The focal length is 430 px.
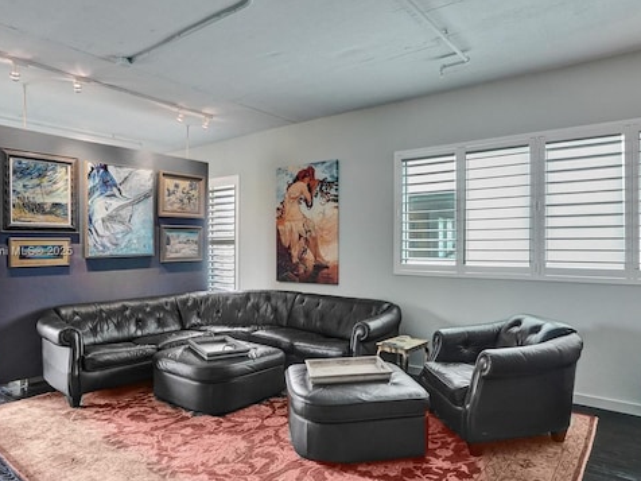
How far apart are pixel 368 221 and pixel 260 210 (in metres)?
1.83

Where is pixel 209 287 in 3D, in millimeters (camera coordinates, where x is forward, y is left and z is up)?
(6646, 1719, -737)

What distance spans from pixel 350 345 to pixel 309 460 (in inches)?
58.6

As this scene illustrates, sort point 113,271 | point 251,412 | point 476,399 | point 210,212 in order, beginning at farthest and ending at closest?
point 210,212, point 113,271, point 251,412, point 476,399

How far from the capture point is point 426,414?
2.76m

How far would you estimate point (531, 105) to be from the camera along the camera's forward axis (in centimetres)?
398

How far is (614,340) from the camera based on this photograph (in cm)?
351

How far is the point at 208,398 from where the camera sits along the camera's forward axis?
350cm

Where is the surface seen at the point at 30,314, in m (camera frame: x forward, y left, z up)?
(4.34, 2.91, -0.75)

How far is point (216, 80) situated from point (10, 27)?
1.62m

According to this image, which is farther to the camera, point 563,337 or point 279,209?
point 279,209

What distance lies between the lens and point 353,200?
5.16 metres

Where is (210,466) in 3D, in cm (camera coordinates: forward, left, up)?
(270, 70, -144)

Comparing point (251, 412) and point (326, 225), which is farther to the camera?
point (326, 225)

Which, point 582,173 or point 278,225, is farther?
point 278,225

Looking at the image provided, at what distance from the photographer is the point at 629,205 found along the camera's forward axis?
3.49 meters

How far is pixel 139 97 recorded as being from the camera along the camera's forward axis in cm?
477

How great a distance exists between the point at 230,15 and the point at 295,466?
9.96 ft

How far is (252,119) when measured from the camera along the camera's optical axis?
559 cm

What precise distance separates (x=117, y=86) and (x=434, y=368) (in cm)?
408

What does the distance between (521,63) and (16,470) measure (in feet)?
16.0

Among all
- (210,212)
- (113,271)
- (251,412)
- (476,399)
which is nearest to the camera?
(476,399)

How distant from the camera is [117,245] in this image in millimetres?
5043
